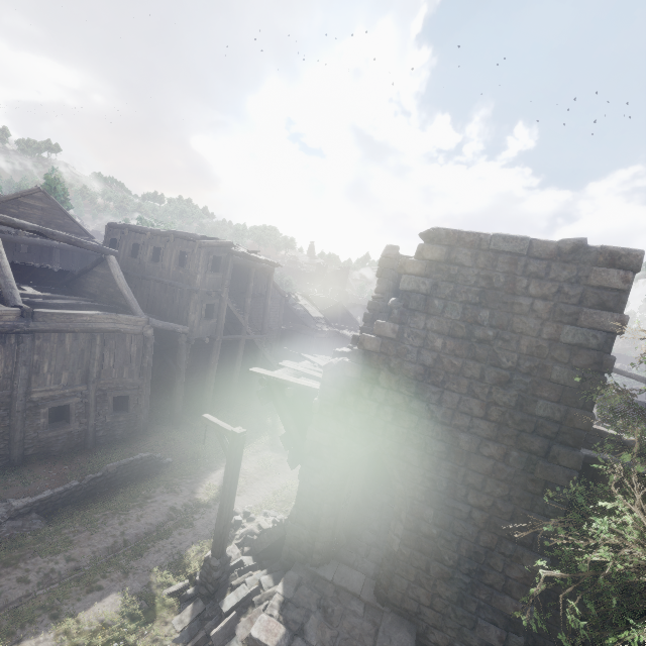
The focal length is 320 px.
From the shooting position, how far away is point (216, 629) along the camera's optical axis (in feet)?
24.8

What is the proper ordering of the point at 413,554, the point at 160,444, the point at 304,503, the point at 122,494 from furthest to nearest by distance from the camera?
1. the point at 160,444
2. the point at 122,494
3. the point at 304,503
4. the point at 413,554

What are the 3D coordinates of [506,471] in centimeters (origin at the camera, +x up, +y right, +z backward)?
(-336, 413, -728)

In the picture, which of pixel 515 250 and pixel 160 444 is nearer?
pixel 515 250

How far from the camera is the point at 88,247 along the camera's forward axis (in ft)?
54.6

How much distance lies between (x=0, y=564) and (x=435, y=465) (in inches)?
440

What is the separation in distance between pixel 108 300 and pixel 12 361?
613 centimetres

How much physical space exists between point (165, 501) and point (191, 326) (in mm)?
9194

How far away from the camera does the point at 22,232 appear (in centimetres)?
2327

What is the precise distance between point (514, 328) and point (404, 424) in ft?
11.2

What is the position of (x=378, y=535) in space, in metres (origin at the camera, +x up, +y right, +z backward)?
(-7.23, 1.87, -10.99)

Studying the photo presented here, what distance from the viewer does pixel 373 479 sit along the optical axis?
14.1 m

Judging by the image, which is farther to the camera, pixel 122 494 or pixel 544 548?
pixel 122 494

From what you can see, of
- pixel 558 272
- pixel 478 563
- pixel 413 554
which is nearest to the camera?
pixel 558 272

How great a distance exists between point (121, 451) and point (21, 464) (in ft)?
10.5

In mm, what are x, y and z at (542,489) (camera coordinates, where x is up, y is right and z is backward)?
(-3615, 4779, -7031)

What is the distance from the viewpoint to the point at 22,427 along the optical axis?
1194 cm

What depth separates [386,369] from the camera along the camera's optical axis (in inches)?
324

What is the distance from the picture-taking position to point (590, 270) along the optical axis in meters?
6.58

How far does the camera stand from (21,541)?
8.80 m

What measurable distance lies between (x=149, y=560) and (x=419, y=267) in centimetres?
1107

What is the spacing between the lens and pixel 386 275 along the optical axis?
1213cm

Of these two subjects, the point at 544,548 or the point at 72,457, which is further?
the point at 72,457
